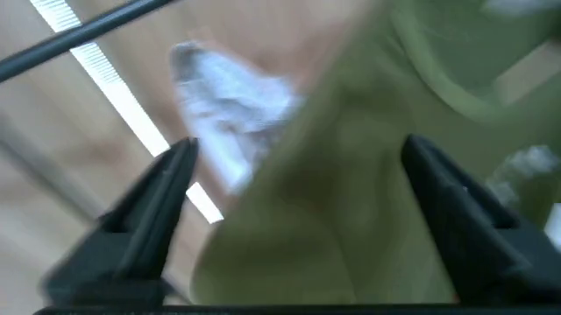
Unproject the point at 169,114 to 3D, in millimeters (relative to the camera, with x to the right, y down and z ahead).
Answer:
(-296, -122, 782)

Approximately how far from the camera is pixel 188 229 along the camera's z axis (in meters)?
1.012

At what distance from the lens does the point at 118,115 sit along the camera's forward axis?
0.749 m

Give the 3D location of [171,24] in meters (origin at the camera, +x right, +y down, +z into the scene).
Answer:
(-0.250, -0.318, 0.670)

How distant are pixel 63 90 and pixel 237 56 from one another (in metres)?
0.423

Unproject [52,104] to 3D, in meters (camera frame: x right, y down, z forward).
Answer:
(-0.545, -0.131, 0.685)

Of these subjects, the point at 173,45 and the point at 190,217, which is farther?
the point at 190,217

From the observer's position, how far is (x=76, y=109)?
710mm

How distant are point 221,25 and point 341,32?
1.062ft

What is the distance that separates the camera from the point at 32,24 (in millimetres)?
598

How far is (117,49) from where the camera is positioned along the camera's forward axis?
662 millimetres

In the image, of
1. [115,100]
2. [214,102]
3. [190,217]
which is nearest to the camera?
[214,102]

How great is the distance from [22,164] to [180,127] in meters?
0.407

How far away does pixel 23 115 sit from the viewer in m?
0.675

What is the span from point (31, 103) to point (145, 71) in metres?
0.271

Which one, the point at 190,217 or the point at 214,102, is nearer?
the point at 214,102

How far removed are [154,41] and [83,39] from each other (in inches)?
15.14

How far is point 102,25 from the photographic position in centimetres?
33.2

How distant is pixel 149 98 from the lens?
74.4 centimetres

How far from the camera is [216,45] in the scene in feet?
2.353

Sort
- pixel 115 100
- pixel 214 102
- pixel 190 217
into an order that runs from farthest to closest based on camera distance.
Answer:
pixel 190 217 > pixel 115 100 > pixel 214 102

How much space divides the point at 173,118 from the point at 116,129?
0.492ft
